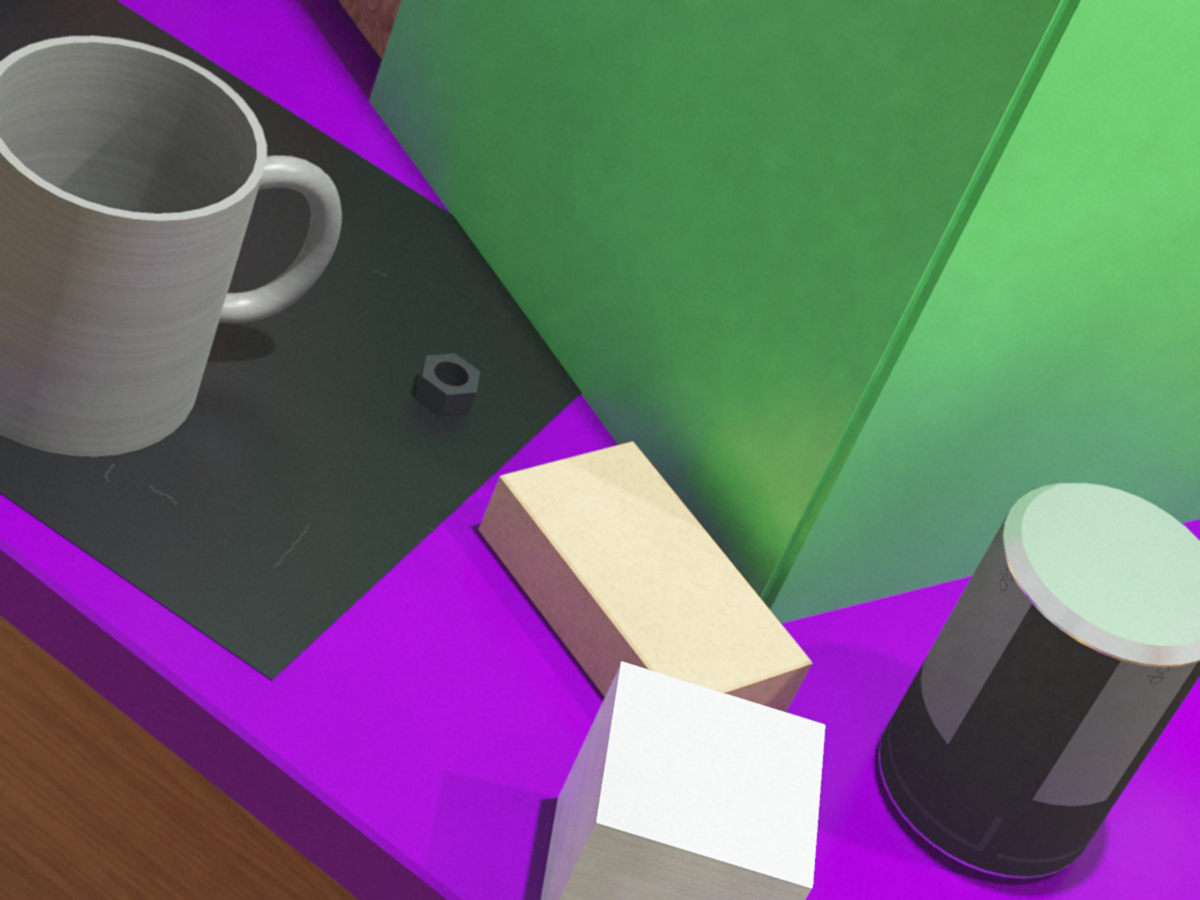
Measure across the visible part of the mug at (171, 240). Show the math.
Physical size ≈ 12.2 cm
Edge pixels: (171, 53), (171, 433)
Apparent size = 433 - 53 = 380 px
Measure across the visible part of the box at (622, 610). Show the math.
Physical size ≈ 6.1 cm
Edge pixels: (571, 652), (710, 539)
Apparent size = √((710 - 571)² + (652 - 539)²) = 179 px
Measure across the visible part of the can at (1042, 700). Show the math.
Physical size ≈ 12.6 cm
Edge pixels: (953, 858), (1154, 506)
Apparent size = √((1154 - 953)² + (858 - 506)²) = 405 px
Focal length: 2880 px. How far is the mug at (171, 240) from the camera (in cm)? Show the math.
Distance = focal length × physical size / apparent size = 2880 × 12.2 / 380 = 92.5 cm
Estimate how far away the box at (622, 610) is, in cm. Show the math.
Distance = focal length × physical size / apparent size = 2880 × 6.1 / 179 = 98.1 cm
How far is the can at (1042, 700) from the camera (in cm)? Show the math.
Distance = focal length × physical size / apparent size = 2880 × 12.6 / 405 = 89.6 cm
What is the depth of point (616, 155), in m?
0.974
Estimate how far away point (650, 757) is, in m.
0.811
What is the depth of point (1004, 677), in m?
0.859
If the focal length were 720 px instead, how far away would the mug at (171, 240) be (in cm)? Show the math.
Distance = focal length × physical size / apparent size = 720 × 12.2 / 380 = 23.1 cm
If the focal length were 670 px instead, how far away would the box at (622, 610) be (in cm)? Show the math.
Distance = focal length × physical size / apparent size = 670 × 6.1 / 179 = 22.8 cm
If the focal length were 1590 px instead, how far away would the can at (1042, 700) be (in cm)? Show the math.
Distance = focal length × physical size / apparent size = 1590 × 12.6 / 405 = 49.5 cm
